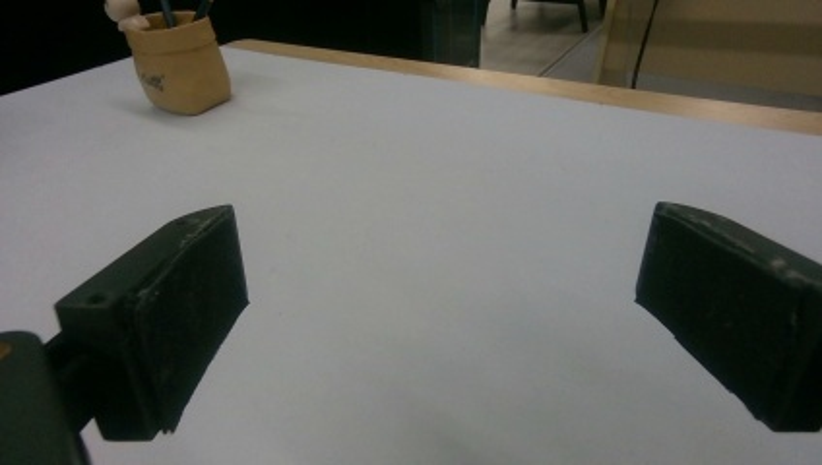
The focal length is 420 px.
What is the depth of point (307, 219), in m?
0.26
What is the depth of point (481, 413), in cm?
15.7
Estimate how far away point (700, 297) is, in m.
0.07
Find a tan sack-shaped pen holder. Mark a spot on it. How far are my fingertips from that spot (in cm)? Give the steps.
Where the fingertips would meet: pixel (443, 256), depth ≈ 11.2 cm
Tan sack-shaped pen holder: pixel (179, 59), depth ≈ 37.2 cm
Ahead = object depth - fingertip depth = 37.2 - 11.2 = 26.0 cm
Right of the fingertips ≈ -21.4 cm
Down from the fingertips ≈ -16.0 cm
Distance = sqrt(ahead^2 + right^2 + down^2) = sqrt(26.0^2 + (-21.4)^2 + (-16.0)^2) = 37.3 cm
